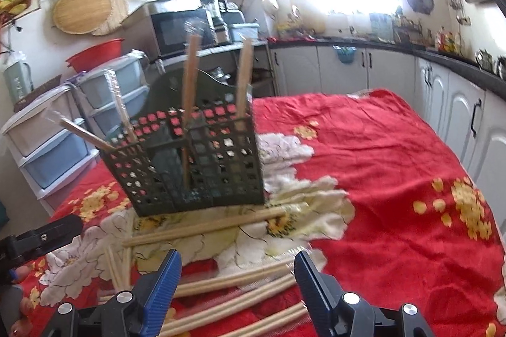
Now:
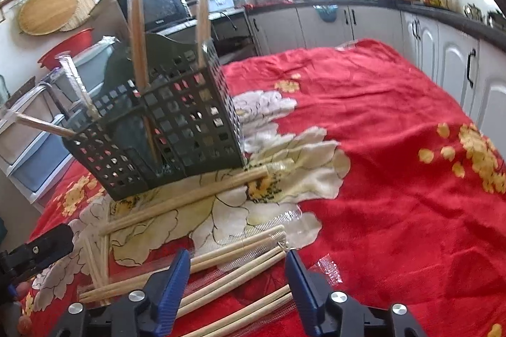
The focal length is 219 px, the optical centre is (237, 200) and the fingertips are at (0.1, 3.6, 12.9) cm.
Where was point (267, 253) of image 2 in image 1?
[281, 278]
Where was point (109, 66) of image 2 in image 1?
[151, 92]
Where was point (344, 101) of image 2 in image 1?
[355, 153]
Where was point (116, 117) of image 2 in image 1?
[158, 144]
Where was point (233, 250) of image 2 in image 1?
[252, 274]
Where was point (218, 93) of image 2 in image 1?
[255, 141]
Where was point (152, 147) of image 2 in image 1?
[184, 176]
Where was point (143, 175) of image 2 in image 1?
[172, 198]
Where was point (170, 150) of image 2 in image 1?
[203, 181]
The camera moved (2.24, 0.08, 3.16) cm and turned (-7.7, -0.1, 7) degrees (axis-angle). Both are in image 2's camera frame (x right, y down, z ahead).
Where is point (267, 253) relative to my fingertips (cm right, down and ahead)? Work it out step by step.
Same point in image 1: (281, 278)
Lens distortion: too large to triangulate
Estimated depth ≈ 14.3 cm
Right of the camera = (x - centre x) × depth / focal length = (267 - 237) × 14.3 / 219 = 2.0 cm
Down from the camera = (y - centre y) × depth / focal length = (253 - 200) × 14.3 / 219 = 3.5 cm
Offset = (right, down, depth) - fingertips = (2.0, 3.5, 14.3) - (0.1, 3.6, 12.9) = (1.9, -0.1, 1.4) cm
Between the fingers? maybe
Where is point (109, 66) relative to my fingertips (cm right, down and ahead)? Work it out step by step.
Same point in image 1: (151, 92)
Lens distortion: too large to triangulate
Estimated depth ≈ 18.2 cm
Right of the camera ≈ -14.7 cm
Down from the camera ≈ -15.4 cm
Offset = (right, down, depth) - fingertips = (-14.7, -15.4, 18.2) - (0.1, 3.6, 12.9) = (-14.8, -19.0, 5.3) cm
Between the fingers? no
